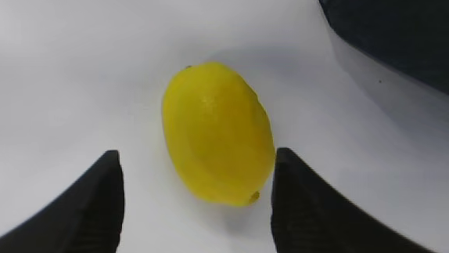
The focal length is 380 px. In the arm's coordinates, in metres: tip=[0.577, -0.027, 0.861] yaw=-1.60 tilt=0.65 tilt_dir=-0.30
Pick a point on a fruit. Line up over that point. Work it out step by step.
Fruit: at (218, 133)
Where the gripper would land: (159, 173)
Error right in the image ≈ 0.019 m
Error up in the image ≈ 0.018 m
Image right, in the arm's axes = (cos(yaw), sin(yaw)) = (cos(-1.60), sin(-1.60)) = (-0.029, -1.000)
Image up, in the arm's axes = (-sin(yaw), cos(yaw)) = (1.000, -0.029)
Move = error right × image right + error up × image up = 0.019 × (-0.029, -1.000) + 0.018 × (1.000, -0.029) = (0.017, -0.020) m
Goal = tip + move = (0.577, -0.027) + (0.017, -0.020) = (0.594, -0.047) m
Length of the move = √(0.017² + (-0.020)²) = 0.026 m
Already lined up (within 0.02 m)? 0.026 ≥ 0.02, so no
